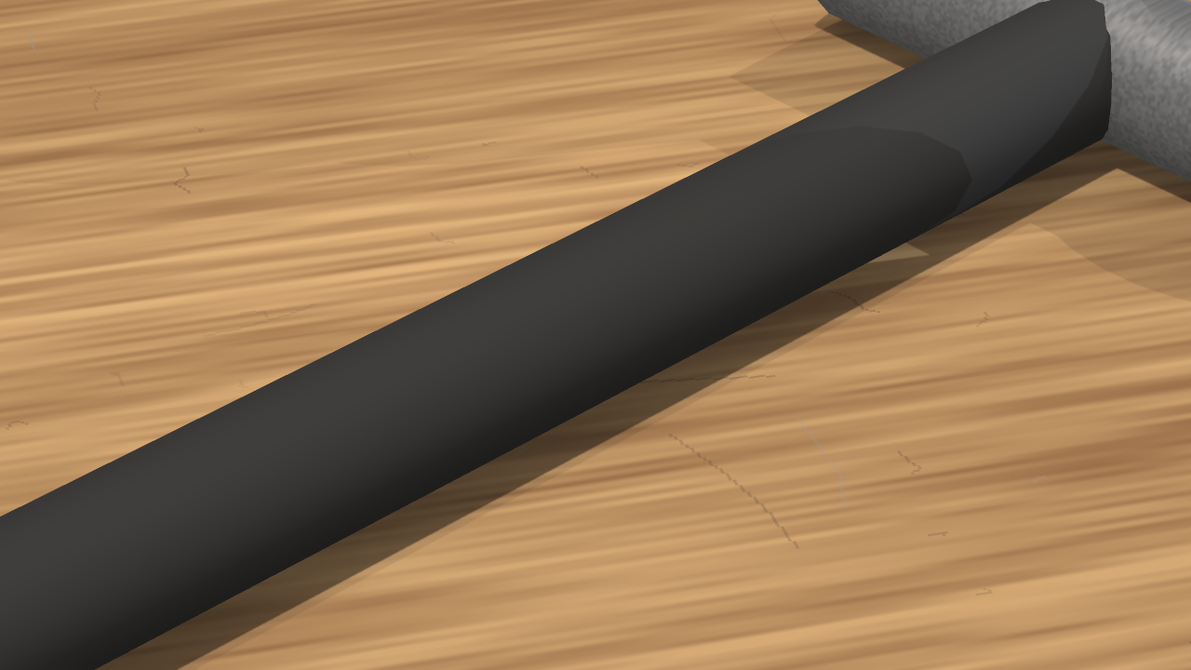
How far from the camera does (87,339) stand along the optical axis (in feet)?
2.519

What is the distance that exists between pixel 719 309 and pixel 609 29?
117 millimetres

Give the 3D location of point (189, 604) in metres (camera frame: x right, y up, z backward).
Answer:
(-0.057, -0.038, -0.690)

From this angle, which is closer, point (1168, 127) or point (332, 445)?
point (332, 445)

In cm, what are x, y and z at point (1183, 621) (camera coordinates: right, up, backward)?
(8.4, -4.1, -70.6)

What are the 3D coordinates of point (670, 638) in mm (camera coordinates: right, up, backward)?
(11, -43, -701)

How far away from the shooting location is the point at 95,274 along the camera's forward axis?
785mm

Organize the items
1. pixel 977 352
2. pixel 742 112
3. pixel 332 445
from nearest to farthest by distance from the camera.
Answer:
1. pixel 332 445
2. pixel 977 352
3. pixel 742 112

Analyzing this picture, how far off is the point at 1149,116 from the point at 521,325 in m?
0.130

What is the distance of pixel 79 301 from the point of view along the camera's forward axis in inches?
30.60

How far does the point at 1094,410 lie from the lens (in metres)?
0.754

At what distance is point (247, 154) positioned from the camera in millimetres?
818

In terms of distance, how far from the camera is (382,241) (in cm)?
79.4

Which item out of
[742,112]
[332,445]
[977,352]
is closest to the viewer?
[332,445]

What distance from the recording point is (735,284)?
753mm

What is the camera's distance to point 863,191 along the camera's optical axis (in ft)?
2.528

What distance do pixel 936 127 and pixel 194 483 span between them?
15.3 centimetres

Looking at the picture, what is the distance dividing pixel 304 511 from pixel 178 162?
0.130 metres

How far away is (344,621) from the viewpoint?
0.704m

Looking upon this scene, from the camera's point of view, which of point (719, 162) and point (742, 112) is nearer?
point (719, 162)

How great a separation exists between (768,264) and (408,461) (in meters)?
0.076

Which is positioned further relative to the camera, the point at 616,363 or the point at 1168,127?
the point at 1168,127

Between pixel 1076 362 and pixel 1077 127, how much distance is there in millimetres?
54
